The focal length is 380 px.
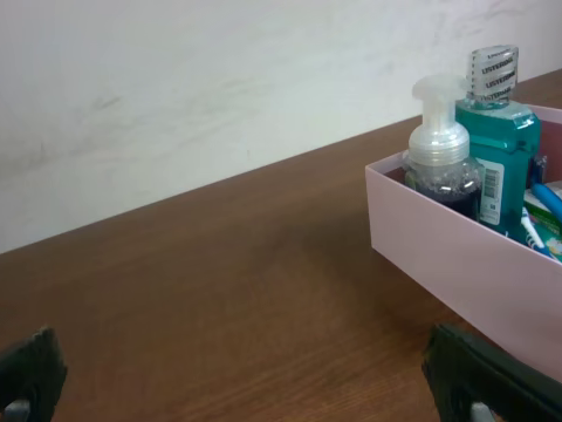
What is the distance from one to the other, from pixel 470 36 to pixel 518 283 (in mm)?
575

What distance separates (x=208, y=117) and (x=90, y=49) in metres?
0.19

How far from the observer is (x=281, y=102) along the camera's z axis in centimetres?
61.1

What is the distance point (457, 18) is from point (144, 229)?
1.996 ft

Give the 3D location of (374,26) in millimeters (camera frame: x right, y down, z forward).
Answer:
(145, -290, 610)

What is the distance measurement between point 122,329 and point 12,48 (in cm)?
39.5

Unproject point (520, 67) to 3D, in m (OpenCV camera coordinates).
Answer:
(0.437, -0.263, 0.731)

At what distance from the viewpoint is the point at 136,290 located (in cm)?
41.7

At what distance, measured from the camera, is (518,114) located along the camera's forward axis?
0.29 meters

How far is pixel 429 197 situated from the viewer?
1.006 feet

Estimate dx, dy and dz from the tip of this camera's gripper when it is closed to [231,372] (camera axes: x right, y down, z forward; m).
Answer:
(-0.031, 0.094, 0.204)

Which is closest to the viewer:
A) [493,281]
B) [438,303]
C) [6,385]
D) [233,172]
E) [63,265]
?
[6,385]

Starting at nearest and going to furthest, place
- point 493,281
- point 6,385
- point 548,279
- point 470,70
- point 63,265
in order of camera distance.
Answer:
point 6,385 < point 548,279 < point 493,281 < point 470,70 < point 63,265

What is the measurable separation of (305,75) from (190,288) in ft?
1.26

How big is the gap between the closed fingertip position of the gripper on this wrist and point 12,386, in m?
0.05

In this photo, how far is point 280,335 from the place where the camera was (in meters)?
0.32

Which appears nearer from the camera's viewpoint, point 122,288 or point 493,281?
point 493,281

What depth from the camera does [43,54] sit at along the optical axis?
1.568 feet

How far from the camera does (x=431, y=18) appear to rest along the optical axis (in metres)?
0.64

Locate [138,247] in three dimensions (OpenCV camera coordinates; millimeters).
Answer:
(-191, 50, 496)

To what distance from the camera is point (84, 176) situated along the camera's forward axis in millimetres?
557

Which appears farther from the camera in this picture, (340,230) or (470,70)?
(340,230)

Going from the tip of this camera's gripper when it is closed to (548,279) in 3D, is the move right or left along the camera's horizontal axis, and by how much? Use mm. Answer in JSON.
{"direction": "right", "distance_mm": 157}

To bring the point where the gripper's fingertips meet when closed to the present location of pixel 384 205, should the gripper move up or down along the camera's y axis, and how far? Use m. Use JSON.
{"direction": "up", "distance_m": 0.039}

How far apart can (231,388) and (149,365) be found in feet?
0.27

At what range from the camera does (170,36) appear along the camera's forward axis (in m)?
0.52

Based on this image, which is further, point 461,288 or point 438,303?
point 438,303
